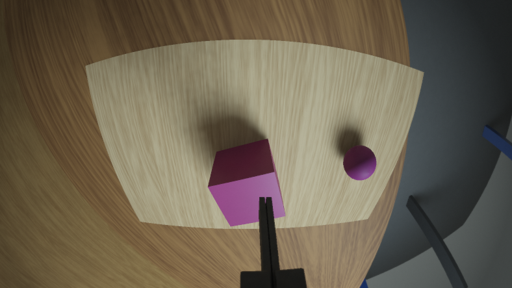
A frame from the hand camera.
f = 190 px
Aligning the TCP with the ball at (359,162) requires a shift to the right.
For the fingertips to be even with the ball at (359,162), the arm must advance 5 cm.
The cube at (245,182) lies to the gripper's left.
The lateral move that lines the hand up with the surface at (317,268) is 15 cm right.
